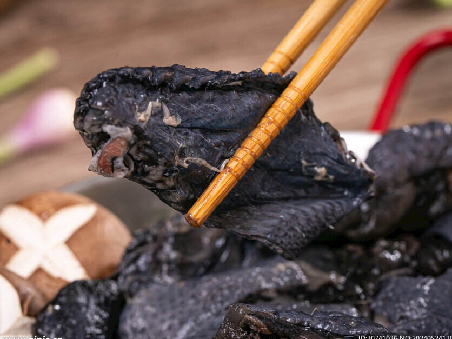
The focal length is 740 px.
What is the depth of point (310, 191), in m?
0.19
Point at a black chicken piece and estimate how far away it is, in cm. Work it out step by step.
Pixel: (203, 140)
Endpoints: (81, 96), (360, 202)
Size in pixels = √((360 - 81)² + (202 - 96)²) = 298 px
Physical size ≈ 7.0 cm
Depth = focal length × physical size / size in pixels = 740 × 7.0 / 298 = 17.4 cm
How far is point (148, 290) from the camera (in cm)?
21.0
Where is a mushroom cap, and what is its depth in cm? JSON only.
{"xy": [79, 244], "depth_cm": 22.6}
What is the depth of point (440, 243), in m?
0.21
